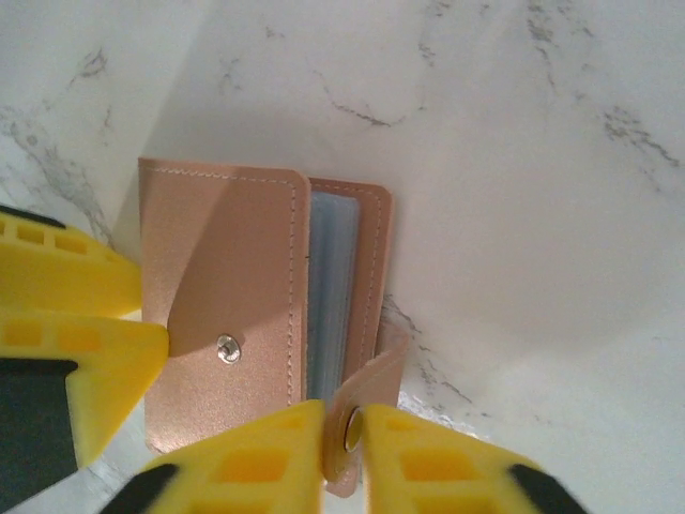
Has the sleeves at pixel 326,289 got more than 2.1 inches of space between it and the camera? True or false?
True.
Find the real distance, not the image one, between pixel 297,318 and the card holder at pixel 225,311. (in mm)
Somewhere around 24 millimetres.
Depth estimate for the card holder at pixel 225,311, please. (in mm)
Depth: 118 millimetres.
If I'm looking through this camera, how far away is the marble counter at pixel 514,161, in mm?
I'd estimate 110 millimetres.
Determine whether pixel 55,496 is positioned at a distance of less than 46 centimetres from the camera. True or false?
True.
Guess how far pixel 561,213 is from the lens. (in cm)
It's about 10.9 centimetres away.
